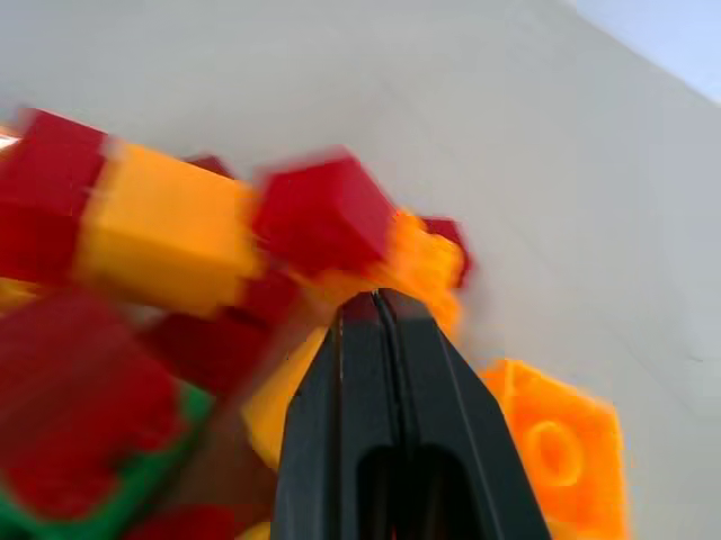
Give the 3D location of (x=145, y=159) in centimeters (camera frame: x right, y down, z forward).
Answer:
(-5.7, -3.0, 12.1)

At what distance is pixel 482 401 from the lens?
6.4 cm

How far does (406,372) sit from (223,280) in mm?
67

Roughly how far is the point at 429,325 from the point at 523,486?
0.086 ft

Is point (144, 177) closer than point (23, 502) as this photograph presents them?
No

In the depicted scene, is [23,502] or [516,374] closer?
[23,502]

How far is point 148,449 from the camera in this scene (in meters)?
0.094

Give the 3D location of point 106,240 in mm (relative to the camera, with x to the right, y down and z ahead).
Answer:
(-61, -7, 108)

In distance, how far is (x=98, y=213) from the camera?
108mm

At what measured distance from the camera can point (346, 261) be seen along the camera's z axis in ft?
0.385

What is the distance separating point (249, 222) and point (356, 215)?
0.028m

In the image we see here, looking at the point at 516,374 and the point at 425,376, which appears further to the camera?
the point at 516,374

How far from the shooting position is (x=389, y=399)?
2.45 inches

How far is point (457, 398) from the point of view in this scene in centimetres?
6.3

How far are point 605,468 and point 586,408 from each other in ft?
0.049

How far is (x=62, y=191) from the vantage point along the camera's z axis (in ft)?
0.348

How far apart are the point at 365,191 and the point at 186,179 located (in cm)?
5.0

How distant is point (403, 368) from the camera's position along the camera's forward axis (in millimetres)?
65

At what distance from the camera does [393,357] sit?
6.7cm

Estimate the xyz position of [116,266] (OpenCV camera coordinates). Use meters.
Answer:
(-0.059, -0.001, 0.110)

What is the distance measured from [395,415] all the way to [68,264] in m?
0.093
